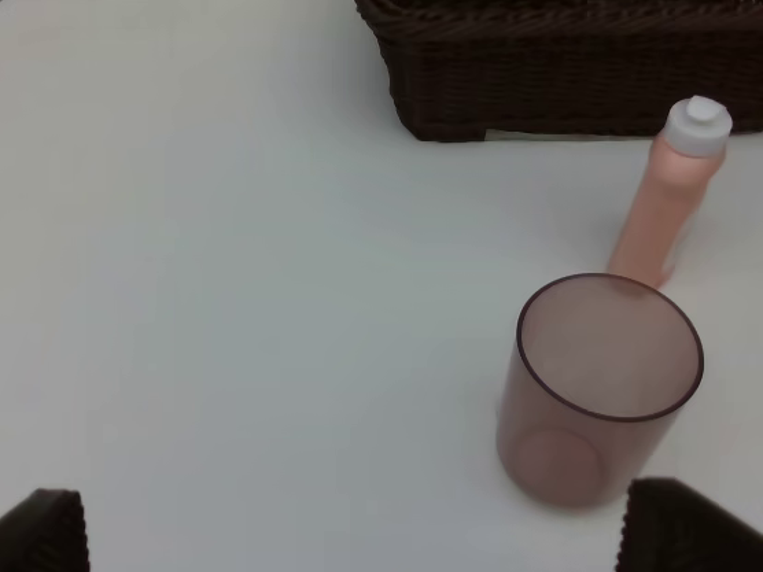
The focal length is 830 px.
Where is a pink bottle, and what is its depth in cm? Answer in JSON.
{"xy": [670, 199], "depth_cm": 40.8}
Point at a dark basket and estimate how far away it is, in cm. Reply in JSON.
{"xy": [571, 55], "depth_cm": 48.1}
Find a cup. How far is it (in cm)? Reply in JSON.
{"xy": [599, 386], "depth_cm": 38.8}
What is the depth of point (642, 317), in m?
0.350
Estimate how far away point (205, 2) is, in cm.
66.9
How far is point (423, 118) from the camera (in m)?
0.533
